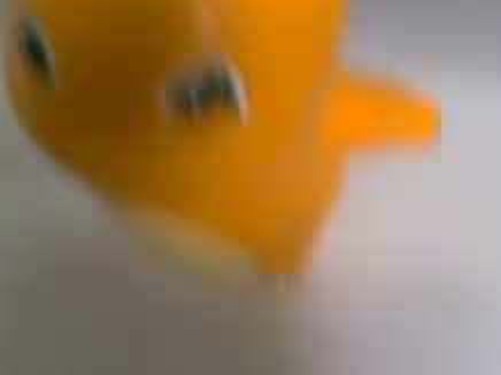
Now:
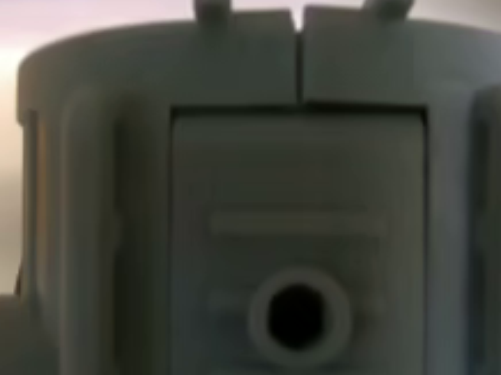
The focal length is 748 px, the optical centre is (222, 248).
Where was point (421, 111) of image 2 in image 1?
out of view
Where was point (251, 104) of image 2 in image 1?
out of view
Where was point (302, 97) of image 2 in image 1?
out of view
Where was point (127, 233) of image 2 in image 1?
out of view
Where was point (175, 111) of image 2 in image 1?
out of view
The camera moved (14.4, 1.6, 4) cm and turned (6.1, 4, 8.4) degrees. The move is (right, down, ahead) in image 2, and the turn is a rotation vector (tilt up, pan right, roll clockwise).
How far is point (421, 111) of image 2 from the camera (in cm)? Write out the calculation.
Match in image 1: out of view, so can't triangulate
Depth ≈ 6.1 cm
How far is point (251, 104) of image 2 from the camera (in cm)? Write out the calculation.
Match in image 1: out of view, so can't triangulate
Depth ≈ 6.0 cm
